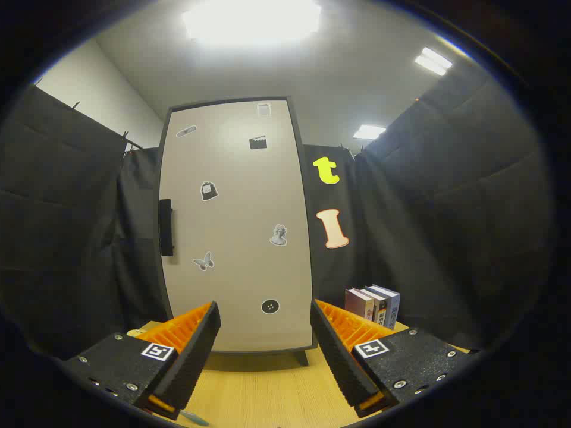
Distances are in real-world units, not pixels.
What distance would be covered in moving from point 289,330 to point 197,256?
0.315m

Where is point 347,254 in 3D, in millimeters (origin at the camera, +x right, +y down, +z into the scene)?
(408, 294, 1200)

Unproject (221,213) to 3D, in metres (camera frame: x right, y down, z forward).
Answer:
(-0.145, -0.002, 0.426)

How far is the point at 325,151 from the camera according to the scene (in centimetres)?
152.6

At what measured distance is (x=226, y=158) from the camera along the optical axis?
44.6cm

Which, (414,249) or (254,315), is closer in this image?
(254,315)

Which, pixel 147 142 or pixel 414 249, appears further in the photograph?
pixel 147 142

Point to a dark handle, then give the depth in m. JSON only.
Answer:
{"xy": [166, 227], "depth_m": 0.377}

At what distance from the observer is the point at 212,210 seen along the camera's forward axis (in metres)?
0.424

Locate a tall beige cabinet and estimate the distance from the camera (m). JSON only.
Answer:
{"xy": [237, 226], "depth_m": 0.427}

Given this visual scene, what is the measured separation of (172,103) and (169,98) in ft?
0.382

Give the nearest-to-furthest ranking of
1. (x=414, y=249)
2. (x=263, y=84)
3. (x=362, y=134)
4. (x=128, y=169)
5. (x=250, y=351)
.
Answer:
(x=250, y=351) → (x=414, y=249) → (x=128, y=169) → (x=263, y=84) → (x=362, y=134)

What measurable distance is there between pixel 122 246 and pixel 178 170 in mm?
1123

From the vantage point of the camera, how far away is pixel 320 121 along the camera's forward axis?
9.665 feet

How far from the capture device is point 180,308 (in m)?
0.377

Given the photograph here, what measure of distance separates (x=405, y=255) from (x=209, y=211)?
3.014 ft

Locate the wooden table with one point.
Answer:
[268,392]

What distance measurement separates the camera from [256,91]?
6.939 ft

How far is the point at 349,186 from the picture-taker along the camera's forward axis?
4.487 feet

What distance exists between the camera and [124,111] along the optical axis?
1.450 meters
